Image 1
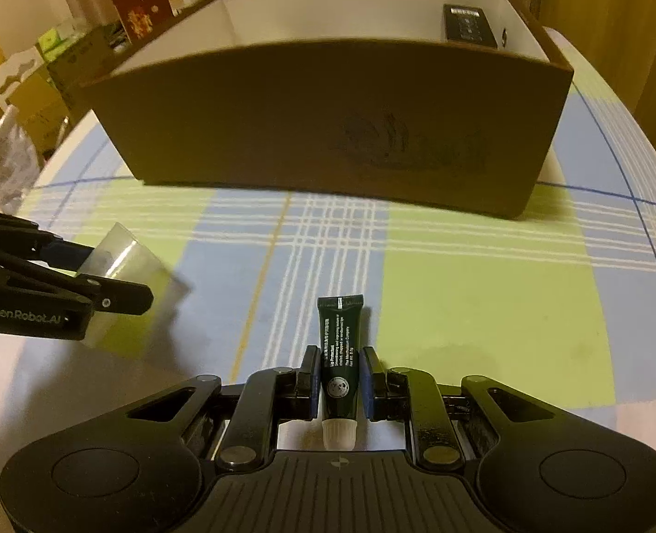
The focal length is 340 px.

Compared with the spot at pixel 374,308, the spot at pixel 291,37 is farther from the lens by 15 cm.
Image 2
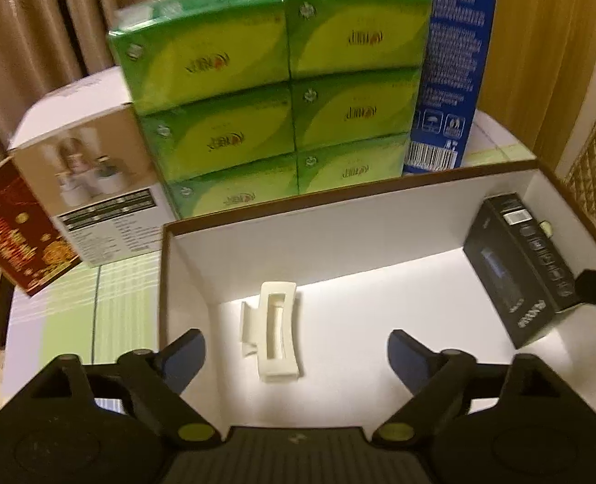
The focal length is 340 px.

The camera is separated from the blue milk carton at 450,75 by 28 cm.
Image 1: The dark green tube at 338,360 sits 13 cm from the camera.
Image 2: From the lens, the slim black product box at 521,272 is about 23 cm away.
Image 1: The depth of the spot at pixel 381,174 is 20 cm.
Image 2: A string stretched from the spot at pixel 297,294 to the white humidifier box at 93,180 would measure 21 cm.
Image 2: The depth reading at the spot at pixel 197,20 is 18 cm.
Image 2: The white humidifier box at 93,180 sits 26 cm from the camera.
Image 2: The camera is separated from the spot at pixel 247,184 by 32 cm.
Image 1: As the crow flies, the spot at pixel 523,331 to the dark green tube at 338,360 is 11 cm.
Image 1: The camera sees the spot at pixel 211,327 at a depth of 19 cm.
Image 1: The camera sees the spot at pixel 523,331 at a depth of 16 cm.
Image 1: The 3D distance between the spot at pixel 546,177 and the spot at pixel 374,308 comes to 17 cm.
